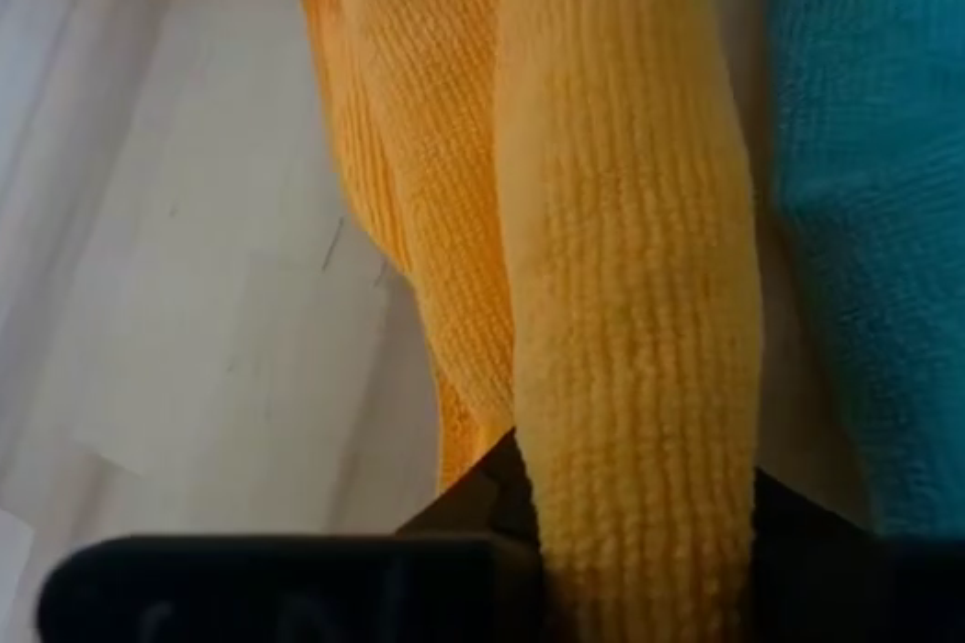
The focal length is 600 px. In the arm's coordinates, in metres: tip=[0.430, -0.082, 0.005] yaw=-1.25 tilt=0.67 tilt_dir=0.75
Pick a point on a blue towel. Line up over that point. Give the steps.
Blue towel: at (953, 81)
Spot straight below the gripper: (602, 421)
Gap right in the image ~ 0.062 m
Gap up in the image ~ 0.054 m
Image right, in the arm's axes = (cos(yaw), sin(yaw)) = (cos(-1.25), sin(-1.25)) = (0.315, -0.949)
Image up, in the arm's axes = (-sin(yaw), cos(yaw)) = (0.949, 0.315)
Move = gap right * image right + gap up * image up = 0.062 * (0.315, -0.949) + 0.054 * (0.949, 0.315) = (0.071, -0.042) m
Goal = tip + move = (0.430, -0.082) + (0.071, -0.042) = (0.501, -0.124) m
Distance to move = sqrt(0.071**2 + (-0.042)**2) = 0.082 m
Lined up before the move (within 0.02 m)? 0.082 >= 0.02, so no
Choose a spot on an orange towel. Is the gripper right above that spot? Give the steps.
Orange towel: at (535, 138)
Spot straight below the gripper: (602, 421)
Gap right in the image ~ 0.002 m
Gap up in the image ~ 0.033 m
Image right, in the arm's axes = (cos(yaw), sin(yaw)) = (cos(-1.25), sin(-1.25)) = (0.315, -0.949)
Image up, in the arm's axes = (-sin(yaw), cos(yaw)) = (0.949, 0.315)
Move = gap right * image right + gap up * image up = 0.002 * (0.315, -0.949) + 0.033 * (0.949, 0.315) = (0.032, 0.008) m
Goal = tip + move = (0.430, -0.082) + (0.032, 0.008) = (0.462, -0.074) m
Distance to move = sqrt(0.032**2 + 0.008**2) = 0.033 m
Lined up (within 0.02 m)? 0.033 >= 0.02, so no
